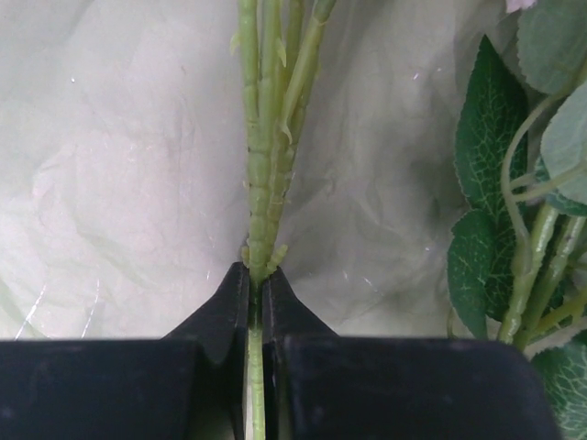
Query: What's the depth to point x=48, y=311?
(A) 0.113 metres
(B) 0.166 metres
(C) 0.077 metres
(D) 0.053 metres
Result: B
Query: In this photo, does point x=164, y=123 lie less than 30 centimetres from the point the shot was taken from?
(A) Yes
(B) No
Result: A
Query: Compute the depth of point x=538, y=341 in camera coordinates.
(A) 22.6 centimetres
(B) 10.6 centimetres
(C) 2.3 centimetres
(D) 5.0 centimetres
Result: B
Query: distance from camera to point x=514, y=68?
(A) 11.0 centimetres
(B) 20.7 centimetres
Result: A
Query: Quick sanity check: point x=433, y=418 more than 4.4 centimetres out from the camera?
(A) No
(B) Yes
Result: A
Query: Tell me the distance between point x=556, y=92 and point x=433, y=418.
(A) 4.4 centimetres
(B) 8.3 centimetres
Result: B
